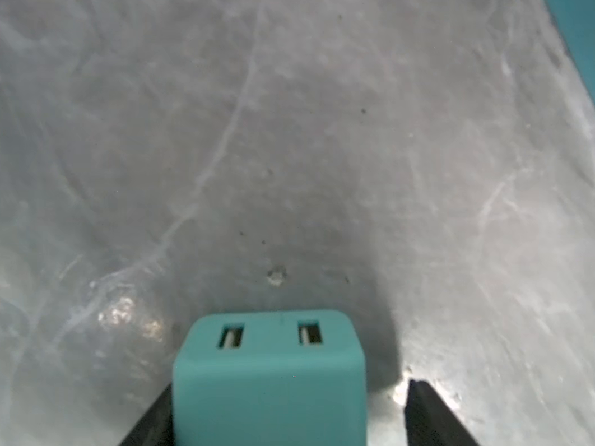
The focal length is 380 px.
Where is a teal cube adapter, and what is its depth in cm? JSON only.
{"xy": [269, 396], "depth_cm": 7.1}
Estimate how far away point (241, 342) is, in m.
0.086
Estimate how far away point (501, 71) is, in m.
0.095
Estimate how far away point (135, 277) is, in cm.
9.5
